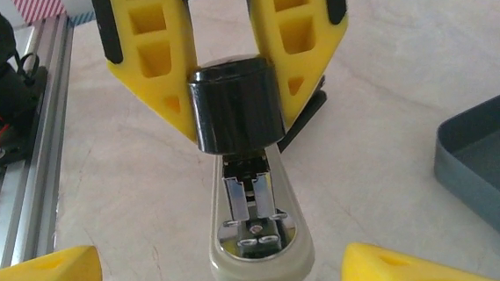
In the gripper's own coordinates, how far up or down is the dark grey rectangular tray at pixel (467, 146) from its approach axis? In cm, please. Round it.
Move 7 cm down.
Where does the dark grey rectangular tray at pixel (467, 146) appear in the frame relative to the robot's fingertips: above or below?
The dark grey rectangular tray at pixel (467, 146) appears above the robot's fingertips in the frame.
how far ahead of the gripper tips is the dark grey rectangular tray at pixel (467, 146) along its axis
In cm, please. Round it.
20 cm in the pointing direction.
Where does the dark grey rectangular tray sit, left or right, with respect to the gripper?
Right.
